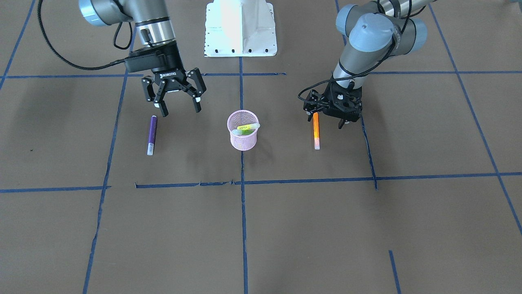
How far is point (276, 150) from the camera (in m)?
0.881
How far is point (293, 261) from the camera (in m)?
0.752
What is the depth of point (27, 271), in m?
0.717
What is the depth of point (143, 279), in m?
0.719
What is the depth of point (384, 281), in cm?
73.0
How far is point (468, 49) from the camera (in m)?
1.087
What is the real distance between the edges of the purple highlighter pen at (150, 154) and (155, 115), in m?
0.132
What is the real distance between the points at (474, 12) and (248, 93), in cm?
104.4
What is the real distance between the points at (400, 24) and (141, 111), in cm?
77.2
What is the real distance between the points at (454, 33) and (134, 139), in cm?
126.9
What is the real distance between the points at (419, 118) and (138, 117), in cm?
93.8
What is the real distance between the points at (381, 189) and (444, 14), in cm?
85.8
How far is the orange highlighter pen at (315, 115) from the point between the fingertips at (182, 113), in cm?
43.6
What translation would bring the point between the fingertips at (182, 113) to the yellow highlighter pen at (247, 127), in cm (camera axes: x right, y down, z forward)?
15.9, 2.6, 11.6
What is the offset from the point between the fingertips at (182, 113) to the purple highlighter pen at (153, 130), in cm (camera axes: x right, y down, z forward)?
-13.8, 3.1, 16.4
